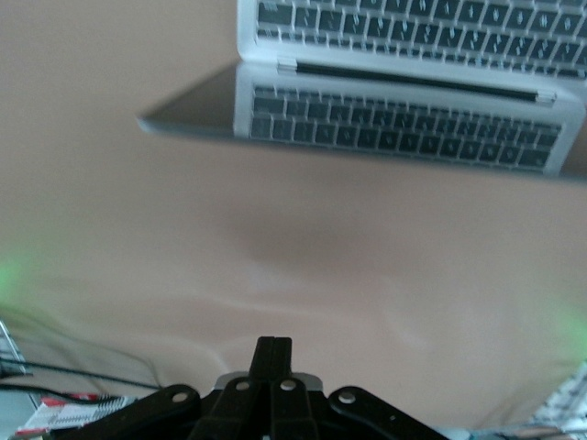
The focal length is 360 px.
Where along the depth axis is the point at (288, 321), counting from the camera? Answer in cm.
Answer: 46.4 cm.
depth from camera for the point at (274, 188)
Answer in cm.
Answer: 35.7 cm.
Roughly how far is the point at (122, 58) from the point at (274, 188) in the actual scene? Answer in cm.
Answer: 17.2 cm.
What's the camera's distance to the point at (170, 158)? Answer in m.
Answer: 0.341 m.
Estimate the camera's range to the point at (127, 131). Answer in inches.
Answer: 12.9 in.
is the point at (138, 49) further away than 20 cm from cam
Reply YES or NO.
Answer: YES.
